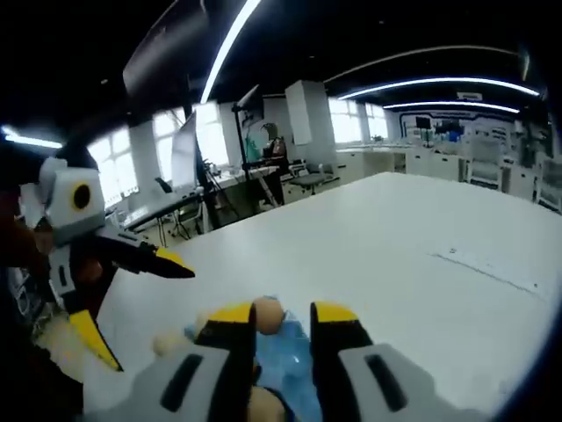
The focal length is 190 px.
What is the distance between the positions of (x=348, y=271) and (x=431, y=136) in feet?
19.109

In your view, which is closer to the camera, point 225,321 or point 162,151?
point 225,321

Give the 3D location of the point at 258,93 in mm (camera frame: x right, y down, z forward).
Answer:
(-218, -1080, 1336)

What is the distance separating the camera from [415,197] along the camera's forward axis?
460 mm

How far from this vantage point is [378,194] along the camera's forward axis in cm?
54.4

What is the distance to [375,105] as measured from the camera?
16.064 feet

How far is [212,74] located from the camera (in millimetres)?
2197

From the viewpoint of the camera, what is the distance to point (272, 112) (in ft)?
14.385

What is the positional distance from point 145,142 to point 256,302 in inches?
185.81

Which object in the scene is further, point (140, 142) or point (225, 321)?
point (140, 142)

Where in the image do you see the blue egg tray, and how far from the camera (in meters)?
(285, 360), 0.118 meters

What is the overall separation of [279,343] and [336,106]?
19.533 feet

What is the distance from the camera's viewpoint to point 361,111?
16.453 feet

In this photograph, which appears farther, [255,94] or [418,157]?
[418,157]

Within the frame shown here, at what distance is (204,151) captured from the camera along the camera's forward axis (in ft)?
12.635

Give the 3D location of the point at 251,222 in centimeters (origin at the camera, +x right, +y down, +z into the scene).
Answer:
(-8.9, 1.5, 51.0)

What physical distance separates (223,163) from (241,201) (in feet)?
8.104

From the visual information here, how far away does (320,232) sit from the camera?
0.379 m
